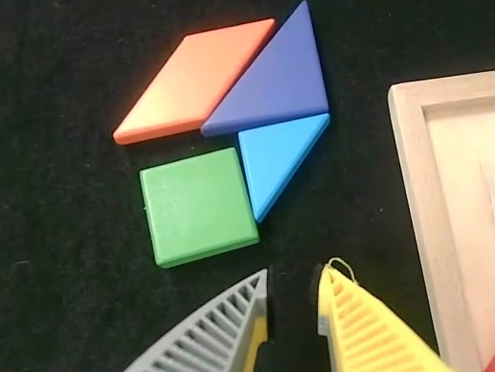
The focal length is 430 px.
the green square at (196,197) width across (inches)	1.3
camera depth of the green square at (196,197) (inches)	5.8
the dark blue triangle at (281,88) depth estimate (inches)	6.2
range the green square at (196,197) to the dark blue triangle at (281,88) (inches)	2.0
